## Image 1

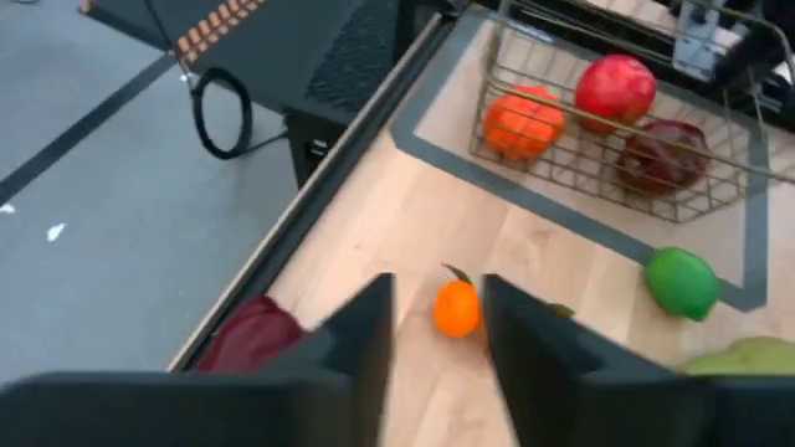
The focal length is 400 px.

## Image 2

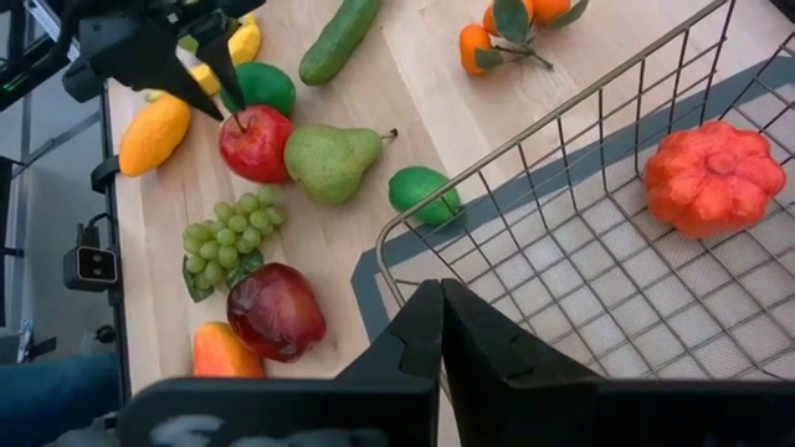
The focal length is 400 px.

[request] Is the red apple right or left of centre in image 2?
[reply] Left
